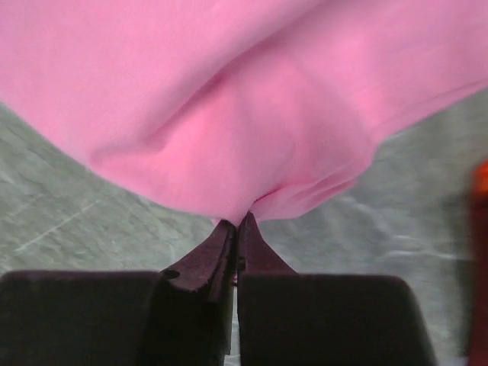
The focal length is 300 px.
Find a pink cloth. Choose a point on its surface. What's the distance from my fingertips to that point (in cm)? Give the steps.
Where the fingertips would meet: at (239, 218), depth ≈ 14.9 cm
Pink cloth: at (219, 108), depth ≈ 14.9 cm
Forward = object depth - fingertip depth = 14.9 - 14.9 = 0.0 cm
Right of the fingertips ≈ -1.0 cm
Down from the fingertips ≈ -5.5 cm
Straight-line distance = √(forward² + right² + down²) = √(0.0² + (-1.0)² + (-5.5)²) = 5.6 cm
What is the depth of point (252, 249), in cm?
9.5
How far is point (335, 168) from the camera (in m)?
0.165
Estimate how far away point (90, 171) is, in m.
0.176
